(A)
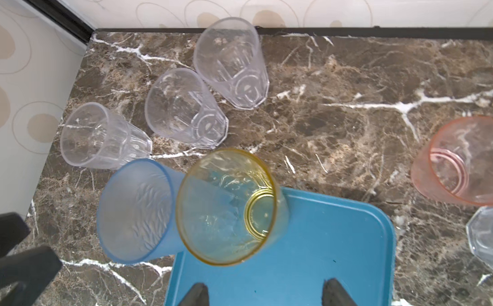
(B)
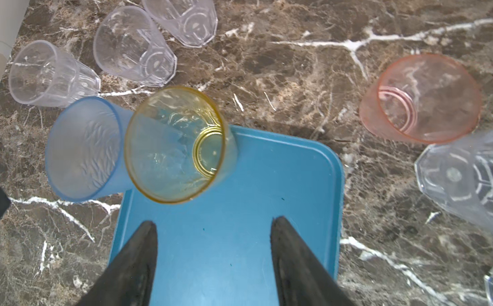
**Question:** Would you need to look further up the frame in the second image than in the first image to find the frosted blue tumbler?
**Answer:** yes

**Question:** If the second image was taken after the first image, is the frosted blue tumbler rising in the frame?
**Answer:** yes

